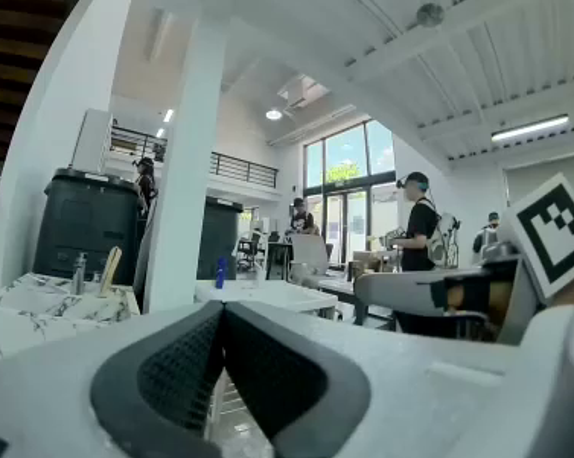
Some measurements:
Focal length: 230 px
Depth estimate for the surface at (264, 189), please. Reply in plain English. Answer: From where the picture was taken, the surface at (264, 189) is about 743.0cm away.
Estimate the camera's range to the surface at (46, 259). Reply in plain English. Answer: The surface at (46, 259) sits 80.1cm from the camera.
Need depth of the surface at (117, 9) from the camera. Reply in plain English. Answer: In camera coordinates, the surface at (117, 9) has a depth of 127.0cm.
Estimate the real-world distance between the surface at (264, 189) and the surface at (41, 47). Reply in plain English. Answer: Straight-line distance, the surface at (264, 189) to the surface at (41, 47): 670.8cm.
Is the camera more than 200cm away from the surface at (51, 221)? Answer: no
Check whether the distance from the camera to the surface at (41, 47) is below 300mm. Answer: no
